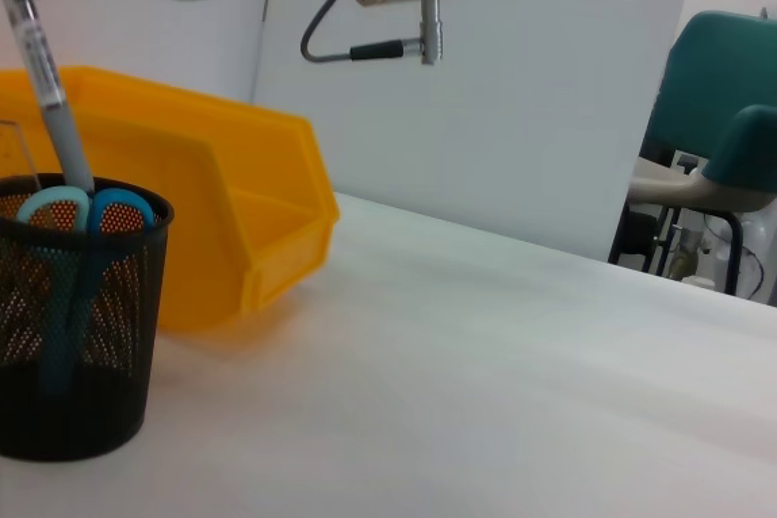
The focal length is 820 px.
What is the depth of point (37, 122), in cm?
47.3
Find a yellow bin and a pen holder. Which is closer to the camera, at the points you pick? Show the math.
Yellow bin: pixel (240, 172), depth: about 57.6 cm
Pen holder: pixel (38, 304), depth: about 33.4 cm
Comparison: 33.4 < 57.6
Closer: pen holder
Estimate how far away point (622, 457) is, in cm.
43.9
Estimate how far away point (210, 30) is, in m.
0.79
